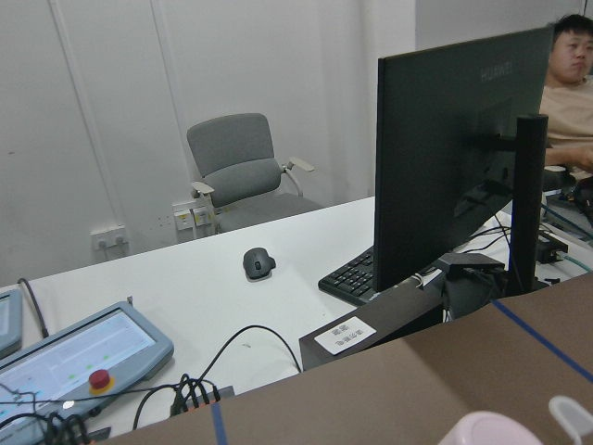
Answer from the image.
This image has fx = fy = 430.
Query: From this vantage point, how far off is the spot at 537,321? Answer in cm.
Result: I'd say 55.9 centimetres.
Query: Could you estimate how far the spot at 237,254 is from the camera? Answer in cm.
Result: Depth: 104.8 centimetres.
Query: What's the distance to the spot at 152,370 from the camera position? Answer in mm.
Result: Looks like 684 millimetres.
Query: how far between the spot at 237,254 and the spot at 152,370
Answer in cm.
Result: Somewhere around 40.5 centimetres.
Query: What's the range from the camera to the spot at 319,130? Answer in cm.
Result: Looks like 250.0 centimetres.
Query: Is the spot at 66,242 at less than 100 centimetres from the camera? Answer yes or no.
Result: no
